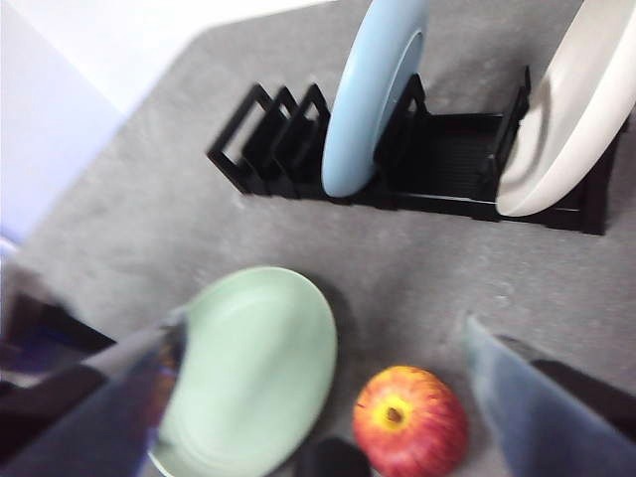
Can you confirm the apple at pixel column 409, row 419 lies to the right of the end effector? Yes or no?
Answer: Yes
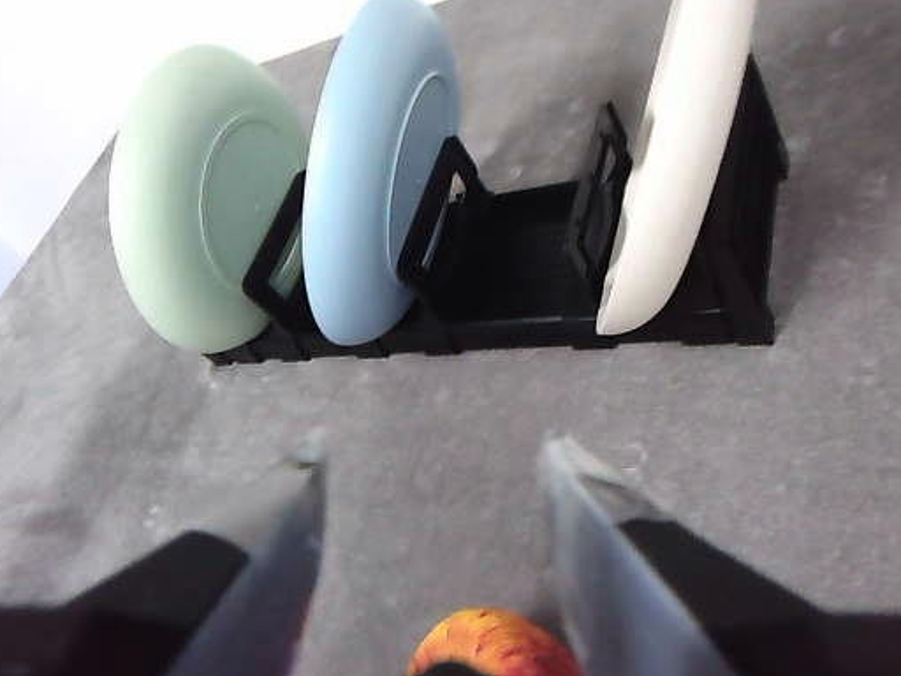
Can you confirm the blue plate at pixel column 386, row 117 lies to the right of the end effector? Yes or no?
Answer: No
